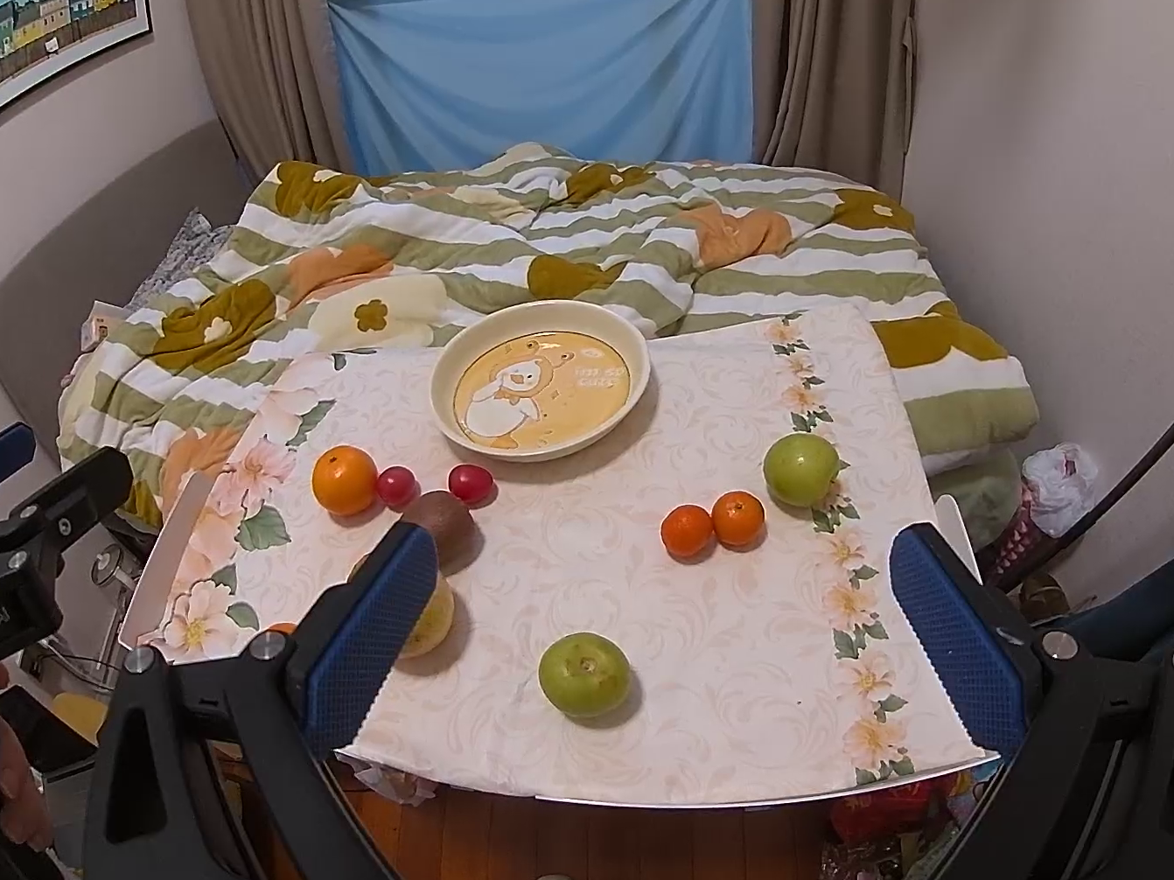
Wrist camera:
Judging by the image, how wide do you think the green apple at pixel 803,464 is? It measures about 0.051 m.
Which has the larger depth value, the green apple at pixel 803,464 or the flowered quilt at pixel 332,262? The flowered quilt is further.
